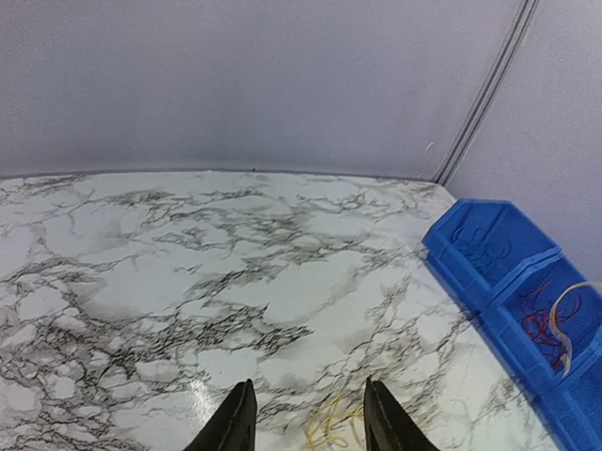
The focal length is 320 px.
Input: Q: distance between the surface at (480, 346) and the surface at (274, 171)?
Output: I'd say 469 mm.
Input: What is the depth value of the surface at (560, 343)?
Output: Roughly 404 mm.
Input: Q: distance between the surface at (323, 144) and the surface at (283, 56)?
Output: My estimate is 201 mm.
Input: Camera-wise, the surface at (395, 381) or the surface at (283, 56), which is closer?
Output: The surface at (395, 381) is closer.
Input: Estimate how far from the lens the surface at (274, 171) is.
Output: It's roughly 605 mm from the lens.
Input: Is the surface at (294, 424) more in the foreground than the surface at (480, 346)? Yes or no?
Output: Yes.
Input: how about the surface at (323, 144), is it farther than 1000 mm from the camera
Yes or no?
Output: No.
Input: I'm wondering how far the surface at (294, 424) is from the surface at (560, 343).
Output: Around 475 mm, point to point.
